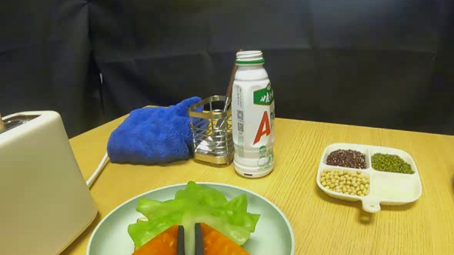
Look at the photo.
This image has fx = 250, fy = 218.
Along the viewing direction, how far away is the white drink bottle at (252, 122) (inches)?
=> About 13.3 in.
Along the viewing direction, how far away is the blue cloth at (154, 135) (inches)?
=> About 18.3 in.
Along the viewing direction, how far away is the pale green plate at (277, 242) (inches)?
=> About 8.4 in.
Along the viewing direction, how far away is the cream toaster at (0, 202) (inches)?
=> About 6.7 in.
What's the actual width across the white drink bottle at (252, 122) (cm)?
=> About 6.2 cm.
